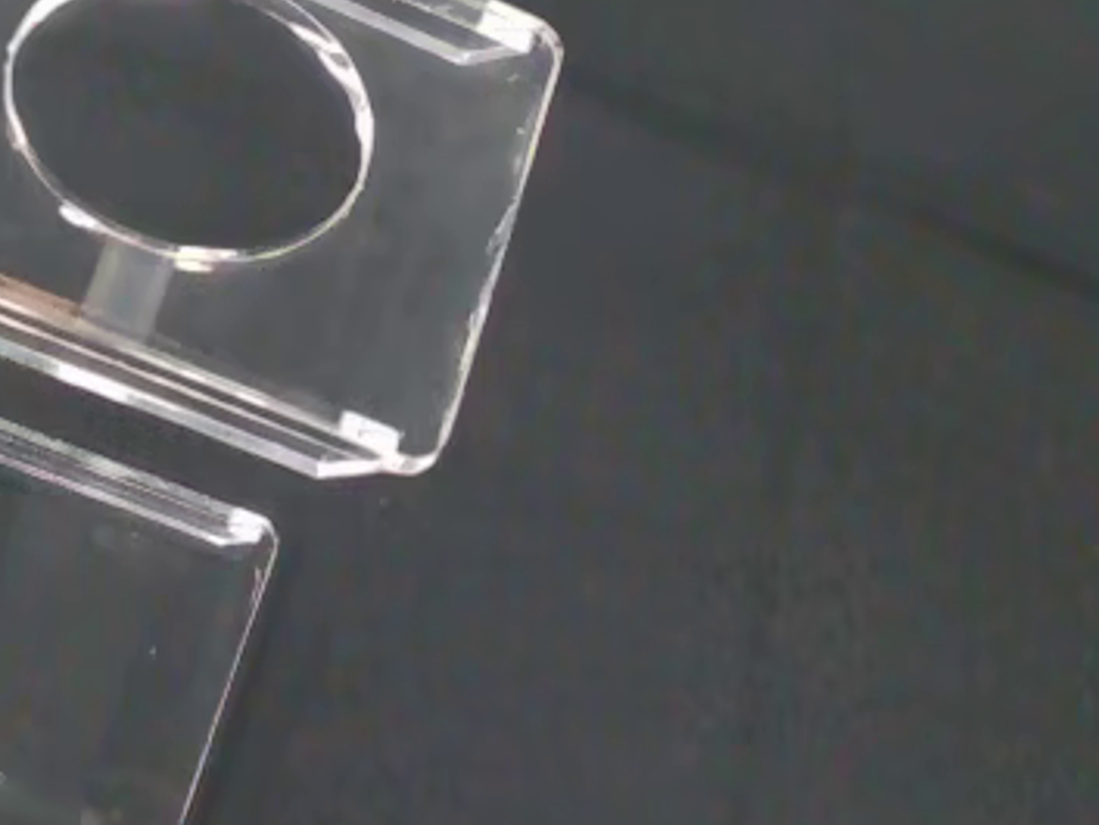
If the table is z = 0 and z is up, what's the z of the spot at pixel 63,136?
186 mm.
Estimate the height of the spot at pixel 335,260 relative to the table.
187 mm.
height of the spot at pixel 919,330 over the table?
0 mm.
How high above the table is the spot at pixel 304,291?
187 mm.
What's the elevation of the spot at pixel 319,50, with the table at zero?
189 mm.
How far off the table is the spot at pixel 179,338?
186 mm.
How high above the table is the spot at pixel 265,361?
186 mm.
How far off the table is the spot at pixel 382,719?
0 mm.
